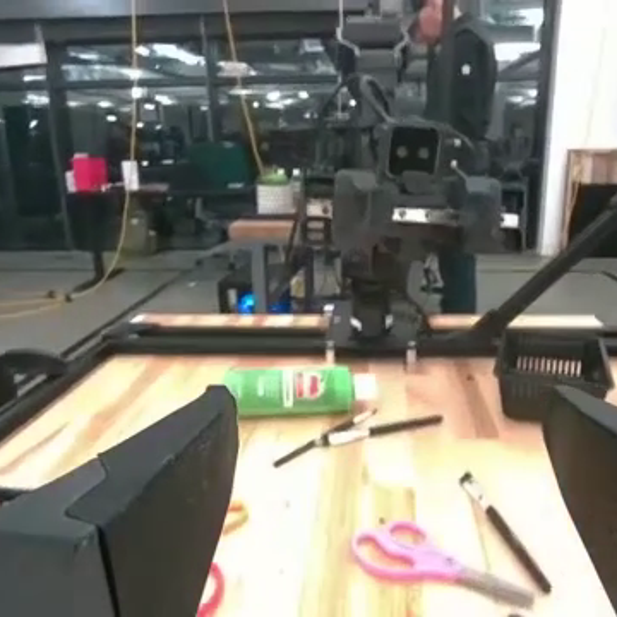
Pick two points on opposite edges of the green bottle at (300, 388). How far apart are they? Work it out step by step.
Actual size ≈ 4.7 cm
Opposite edges: (300, 367), (301, 413)
Apparent size = √((301 - 300)² + (413 - 367)²) = 46 px
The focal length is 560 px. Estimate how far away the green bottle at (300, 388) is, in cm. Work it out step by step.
Distance = focal length × actual size / apparent size = 560 × 4.7 / 46 = 57.2 cm
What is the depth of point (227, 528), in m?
0.413
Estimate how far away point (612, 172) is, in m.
3.594
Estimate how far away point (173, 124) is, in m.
3.822
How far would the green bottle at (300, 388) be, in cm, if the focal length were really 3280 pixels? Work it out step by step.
Distance = focal length × actual size / apparent size = 3280 × 4.7 / 46 = 335.1 cm
